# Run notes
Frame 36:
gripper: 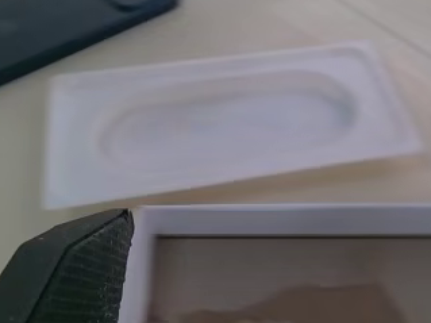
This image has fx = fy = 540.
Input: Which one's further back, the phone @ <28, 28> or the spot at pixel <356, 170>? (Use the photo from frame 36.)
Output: The phone @ <28, 28>.
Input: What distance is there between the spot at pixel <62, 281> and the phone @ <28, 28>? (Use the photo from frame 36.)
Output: About 0.293 meters.
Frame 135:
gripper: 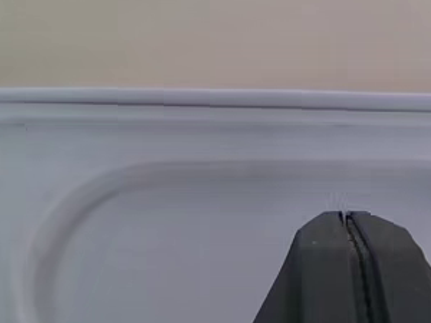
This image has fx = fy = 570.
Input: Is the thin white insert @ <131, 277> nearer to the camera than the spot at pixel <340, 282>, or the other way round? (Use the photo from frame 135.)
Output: The spot at pixel <340, 282>.
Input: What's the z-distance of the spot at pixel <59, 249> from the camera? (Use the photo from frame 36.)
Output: About 0.075 meters.
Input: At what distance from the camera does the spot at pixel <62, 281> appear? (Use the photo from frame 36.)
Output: About 0.071 meters.
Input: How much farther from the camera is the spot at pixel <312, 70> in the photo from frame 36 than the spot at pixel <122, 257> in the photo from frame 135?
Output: 0.176 meters.
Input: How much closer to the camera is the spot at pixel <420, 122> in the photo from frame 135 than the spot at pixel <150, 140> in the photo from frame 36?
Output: 0.128 meters.
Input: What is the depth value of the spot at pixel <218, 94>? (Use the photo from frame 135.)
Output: About 0.140 meters.
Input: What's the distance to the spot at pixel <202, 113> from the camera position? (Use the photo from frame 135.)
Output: About 0.139 meters.
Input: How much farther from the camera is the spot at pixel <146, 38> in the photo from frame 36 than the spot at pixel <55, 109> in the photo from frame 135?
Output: 0.200 meters.
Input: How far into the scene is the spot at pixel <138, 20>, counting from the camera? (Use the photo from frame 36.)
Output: About 0.345 meters.
